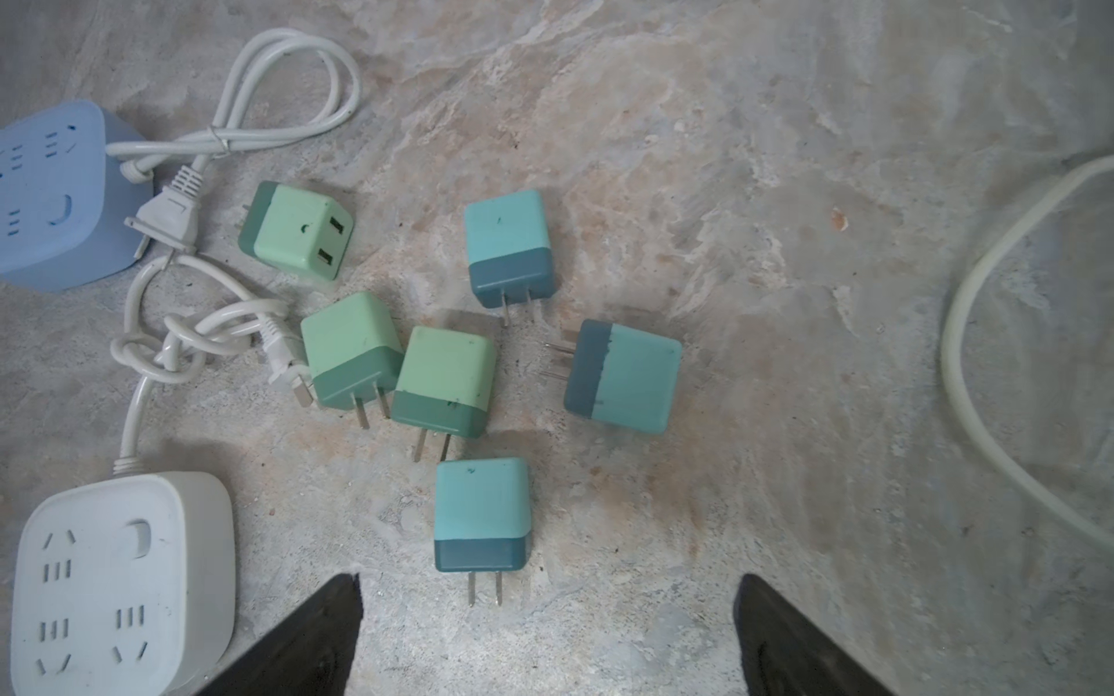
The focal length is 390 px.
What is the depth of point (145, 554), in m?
0.186
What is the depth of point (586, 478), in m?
0.194
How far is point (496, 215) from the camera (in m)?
0.194
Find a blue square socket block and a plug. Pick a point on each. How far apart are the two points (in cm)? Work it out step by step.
Blue square socket block: at (505, 223), depth: about 19.2 cm
Plug: at (481, 496), depth: about 17.4 cm
Difference in the image plane: about 12.0 cm
Depth difference = 19.2 - 17.4 = 1.8 cm
Total distance = sqrt(difference in the image plane^2 + depth difference^2) = sqrt(12.0^2 + 1.8^2) = 12.1 cm
